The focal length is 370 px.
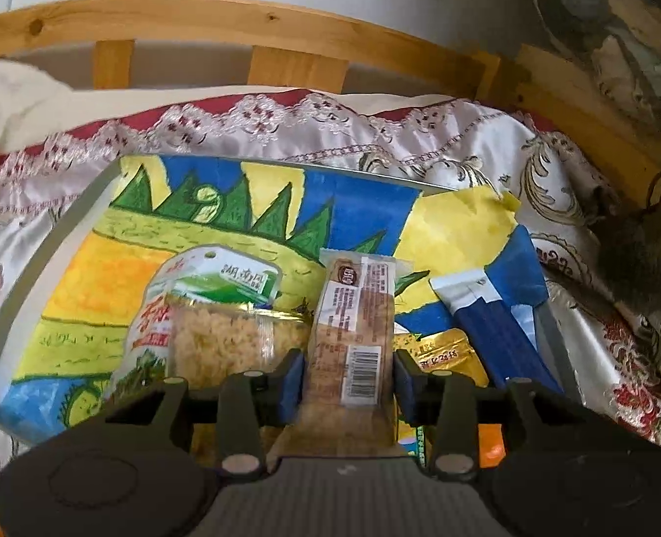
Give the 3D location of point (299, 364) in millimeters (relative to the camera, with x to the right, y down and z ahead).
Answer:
(-12, 35, 132)

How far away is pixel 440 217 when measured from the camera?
29.7 centimetres

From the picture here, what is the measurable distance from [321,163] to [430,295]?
0.16 metres

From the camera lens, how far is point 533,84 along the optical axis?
43.3cm

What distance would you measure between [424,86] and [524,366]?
401 mm

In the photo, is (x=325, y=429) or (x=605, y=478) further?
(x=325, y=429)

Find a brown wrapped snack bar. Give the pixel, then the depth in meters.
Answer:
(353, 322), 0.156 meters

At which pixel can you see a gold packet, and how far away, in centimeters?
(439, 357), 20.2 centimeters

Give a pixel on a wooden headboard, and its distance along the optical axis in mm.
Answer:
[296, 33], 359 mm

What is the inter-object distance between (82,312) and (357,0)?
48.1cm

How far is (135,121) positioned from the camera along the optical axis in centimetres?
28.0

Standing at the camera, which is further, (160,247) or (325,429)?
(160,247)

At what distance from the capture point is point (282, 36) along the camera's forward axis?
1.170 ft

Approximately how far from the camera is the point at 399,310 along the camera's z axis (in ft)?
0.80

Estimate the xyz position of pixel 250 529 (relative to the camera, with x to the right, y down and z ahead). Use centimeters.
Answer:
(-1.3, 3.9, 4.4)

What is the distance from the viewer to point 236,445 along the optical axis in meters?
0.07

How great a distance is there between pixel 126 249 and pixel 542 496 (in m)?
0.29

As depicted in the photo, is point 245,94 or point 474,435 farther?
point 245,94

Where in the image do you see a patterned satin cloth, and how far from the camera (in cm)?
[616,322], 22.6 cm

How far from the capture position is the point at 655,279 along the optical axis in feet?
0.60

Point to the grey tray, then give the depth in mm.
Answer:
[41,273], 199 mm

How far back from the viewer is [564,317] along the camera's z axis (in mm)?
232
